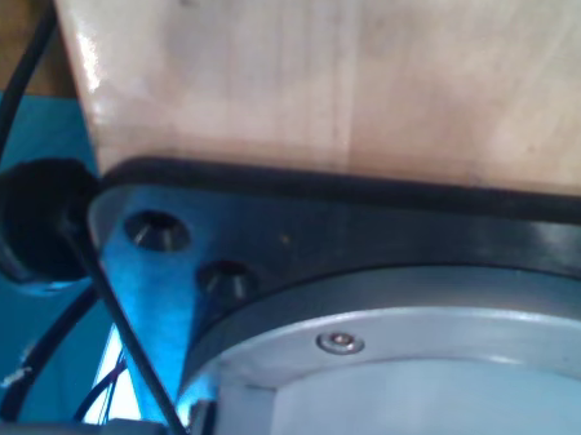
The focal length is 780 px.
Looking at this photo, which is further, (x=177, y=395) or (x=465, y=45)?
(x=177, y=395)

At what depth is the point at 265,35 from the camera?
11.2 cm

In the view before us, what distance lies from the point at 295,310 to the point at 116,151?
0.041m

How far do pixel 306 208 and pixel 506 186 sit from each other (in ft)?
0.110

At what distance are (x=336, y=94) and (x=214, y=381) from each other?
0.212 feet

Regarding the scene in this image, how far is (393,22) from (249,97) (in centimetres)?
2.6

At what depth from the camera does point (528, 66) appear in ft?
0.369

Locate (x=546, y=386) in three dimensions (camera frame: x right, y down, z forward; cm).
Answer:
(4.3, 2.8, 13.5)

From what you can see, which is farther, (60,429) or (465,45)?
(60,429)

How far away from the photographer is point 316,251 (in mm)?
139

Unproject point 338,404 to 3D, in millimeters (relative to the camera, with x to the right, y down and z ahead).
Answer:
(8, 32, 137)

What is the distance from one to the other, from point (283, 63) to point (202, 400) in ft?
0.233

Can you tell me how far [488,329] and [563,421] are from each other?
0.062 ft

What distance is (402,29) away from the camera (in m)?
0.109

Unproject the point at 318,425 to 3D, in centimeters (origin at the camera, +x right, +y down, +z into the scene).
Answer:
(0.5, 3.6, 13.7)

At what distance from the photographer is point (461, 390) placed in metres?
0.133

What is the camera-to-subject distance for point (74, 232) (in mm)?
147

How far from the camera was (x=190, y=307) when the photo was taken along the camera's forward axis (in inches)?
6.34

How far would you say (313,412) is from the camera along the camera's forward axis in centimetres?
13.9

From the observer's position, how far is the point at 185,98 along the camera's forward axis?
0.124 meters
